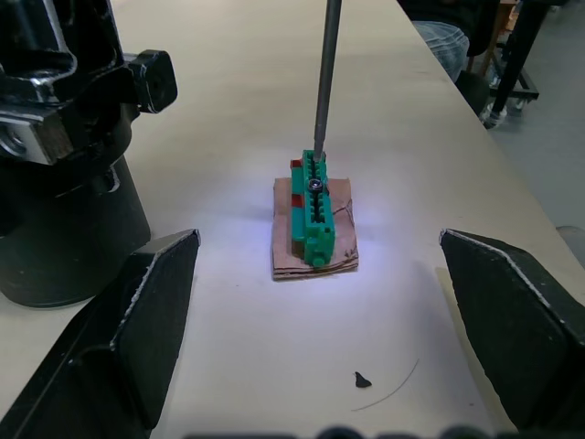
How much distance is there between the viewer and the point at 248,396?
89 millimetres

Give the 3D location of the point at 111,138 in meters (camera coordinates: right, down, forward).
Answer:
(-0.044, -0.019, 0.088)

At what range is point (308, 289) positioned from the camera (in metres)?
0.112

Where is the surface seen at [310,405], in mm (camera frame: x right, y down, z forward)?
(5, 47, 88)

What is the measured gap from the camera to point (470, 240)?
8.8 cm

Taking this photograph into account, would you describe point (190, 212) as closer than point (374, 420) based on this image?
No

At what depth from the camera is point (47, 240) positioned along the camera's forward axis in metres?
0.090

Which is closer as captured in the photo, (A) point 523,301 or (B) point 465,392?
(A) point 523,301

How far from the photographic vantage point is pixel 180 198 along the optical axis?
0.144 metres

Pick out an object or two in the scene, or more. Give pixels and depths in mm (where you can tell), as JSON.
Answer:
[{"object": "tan card", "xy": [285, 245], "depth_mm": 121}, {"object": "small green block", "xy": [313, 209], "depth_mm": 111}, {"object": "black blocky mechanism", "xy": [64, 155]}]

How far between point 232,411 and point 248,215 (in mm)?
71

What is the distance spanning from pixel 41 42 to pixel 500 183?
16.6 cm

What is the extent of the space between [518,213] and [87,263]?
15.4cm

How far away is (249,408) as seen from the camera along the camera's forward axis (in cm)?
8.7

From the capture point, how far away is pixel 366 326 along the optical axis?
0.103 m

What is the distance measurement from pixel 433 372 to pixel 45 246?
0.105 metres

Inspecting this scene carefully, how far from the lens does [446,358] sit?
9.6 cm

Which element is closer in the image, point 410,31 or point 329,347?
point 329,347
